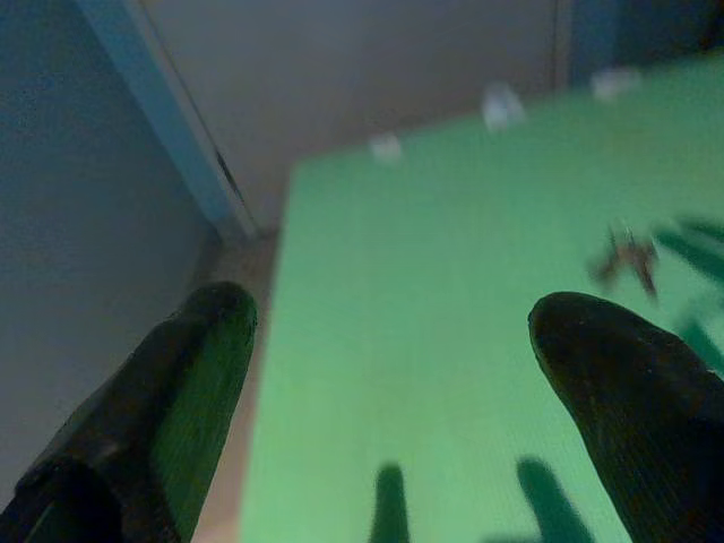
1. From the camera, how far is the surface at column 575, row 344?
Around 9 centimetres
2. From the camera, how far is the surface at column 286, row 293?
Around 42 centimetres
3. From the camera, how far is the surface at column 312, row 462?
Around 29 centimetres
